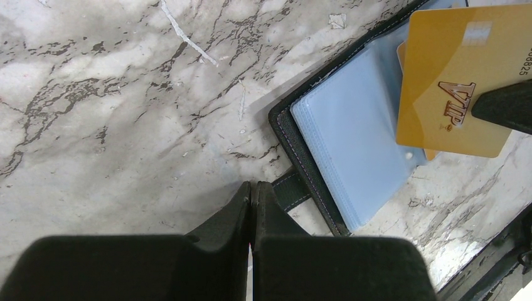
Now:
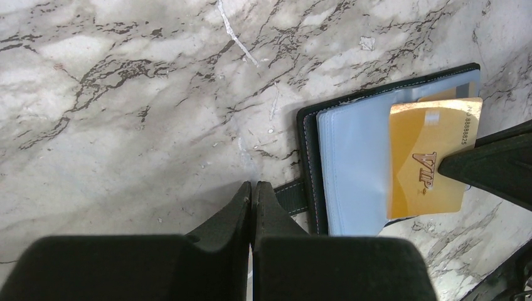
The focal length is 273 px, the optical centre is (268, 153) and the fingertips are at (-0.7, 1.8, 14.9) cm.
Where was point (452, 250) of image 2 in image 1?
[453, 220]
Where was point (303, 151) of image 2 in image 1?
[285, 145]
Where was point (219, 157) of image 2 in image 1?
[192, 166]
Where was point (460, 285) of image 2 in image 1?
[464, 251]
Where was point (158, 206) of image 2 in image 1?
[136, 224]
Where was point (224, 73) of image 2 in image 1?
[182, 79]
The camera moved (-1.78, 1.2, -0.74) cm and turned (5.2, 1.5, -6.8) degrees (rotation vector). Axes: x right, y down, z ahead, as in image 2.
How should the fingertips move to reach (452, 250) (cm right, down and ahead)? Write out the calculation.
Match in image 1: (453, 220)
Lens distortion: small
Corrected for the turn = (453, 220) rotated by (-5.2, -1.5, 6.8) degrees = (437, 267)
Disparity in y = 267 − 250 = 17 px
Pixels from centre = 267 − 153 = 114 px
Depth = (focal length × move down − pixels from centre × move ahead) / disparity = (273 × 1.2 − 114 × (-0.74)) / 17 = (327.6 − (-84.36)) / 17 = 411.96 / 17 = 24.2 cm
Right of the camera ≈ 16.5 cm
Down from the camera ≈ 8.7 cm
From the fingertips = (right, down, depth) − fingertips = (16.5, 8.7, 24.2) − (-0.7, 1.8, 14.9) = (17.2, 6.9, 9.3) cm
Between the fingers? no
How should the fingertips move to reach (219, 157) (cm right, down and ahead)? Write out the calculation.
Match in image 1: (192, 166)
Lens distortion: small
Corrected for the turn = (192, 166) rotated by (-5.2, -1.5, 6.8) degrees = (181, 181)
Disparity in x = 181 − 219 = -38 px
Pixels from centre = 181 − 268 = -87 px
Depth = (focal length × move right − pixels from centre × move ahead) / disparity = (273 × (-1.78) − (-87) × (-0.74)) / (-38) = (-485.94 − 64.38) / (-38) = -550.32 / (-38) = 14.5 cm
Right of the camera = (x − centre x) × depth / focal length = (219 − 268) × 14.5 / 273 = -2.6 cm
Down from the camera = (y − centre y) × depth / focal length = (157 − 153) × 14.5 / 273 = 0.2 cm
From the fingertips = (right, down, depth) − fingertips = (-2.6, 0.2, 14.5) − (-0.7, 1.8, 14.9) = (-1.9, -1.6, -0.4) cm
Between the fingers? maybe
